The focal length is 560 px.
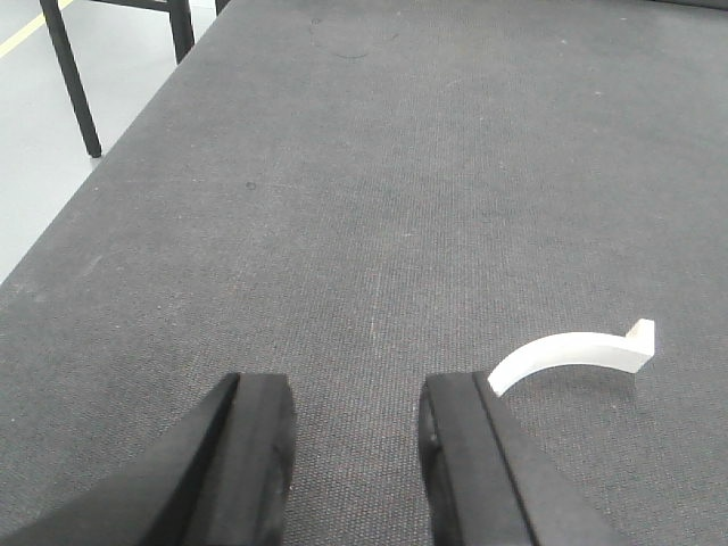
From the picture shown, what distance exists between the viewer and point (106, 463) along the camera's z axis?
0.28 metres

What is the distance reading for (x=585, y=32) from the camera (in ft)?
2.26

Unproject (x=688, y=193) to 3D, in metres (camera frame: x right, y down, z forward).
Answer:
(0.279, -0.045, 0.468)

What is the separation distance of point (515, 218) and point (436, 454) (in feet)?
1.21

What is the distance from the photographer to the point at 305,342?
0.34 m

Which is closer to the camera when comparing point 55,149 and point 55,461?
point 55,461

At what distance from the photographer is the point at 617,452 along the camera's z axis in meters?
0.30

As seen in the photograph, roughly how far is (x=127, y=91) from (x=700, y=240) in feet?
6.66

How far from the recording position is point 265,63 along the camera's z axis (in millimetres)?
596

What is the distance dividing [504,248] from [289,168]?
18.2cm

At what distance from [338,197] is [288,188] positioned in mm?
41

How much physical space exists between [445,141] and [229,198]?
0.655ft

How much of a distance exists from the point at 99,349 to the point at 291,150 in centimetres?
23.0

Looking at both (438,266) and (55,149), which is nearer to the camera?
(438,266)

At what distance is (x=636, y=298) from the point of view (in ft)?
1.25

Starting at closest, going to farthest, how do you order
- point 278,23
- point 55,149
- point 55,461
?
point 55,461, point 278,23, point 55,149

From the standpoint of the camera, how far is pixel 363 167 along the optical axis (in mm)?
471

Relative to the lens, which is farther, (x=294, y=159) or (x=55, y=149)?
(x=55, y=149)

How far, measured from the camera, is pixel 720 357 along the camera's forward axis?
34.9 cm

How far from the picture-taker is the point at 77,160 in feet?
5.79

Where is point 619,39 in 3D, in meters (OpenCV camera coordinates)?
(0.323, -0.250, 0.680)

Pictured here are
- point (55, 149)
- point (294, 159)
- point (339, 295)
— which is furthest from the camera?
point (55, 149)

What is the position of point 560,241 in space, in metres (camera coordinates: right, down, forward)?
(0.156, -0.005, 0.417)
